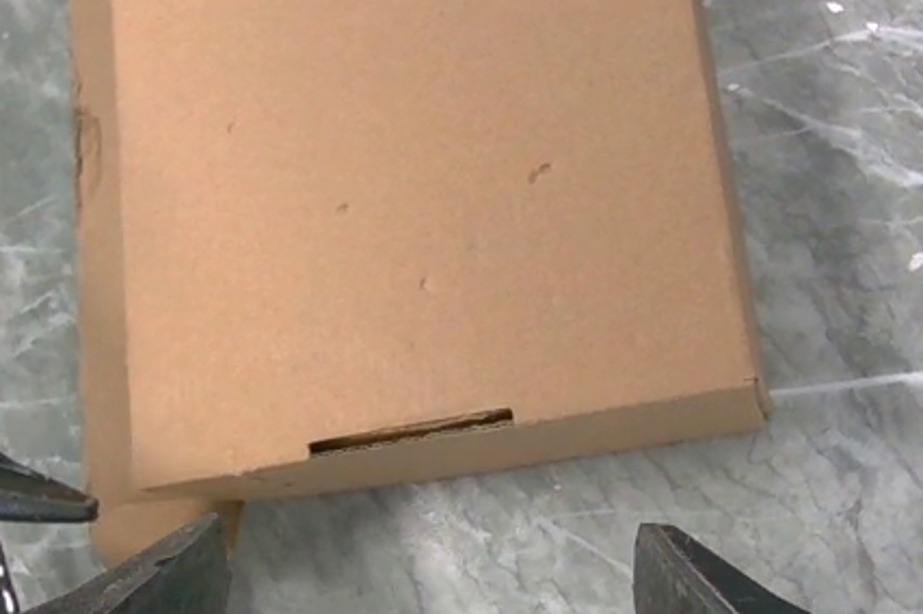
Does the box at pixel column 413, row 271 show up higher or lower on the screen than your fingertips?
higher
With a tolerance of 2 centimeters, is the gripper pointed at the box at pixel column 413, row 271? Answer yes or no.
no
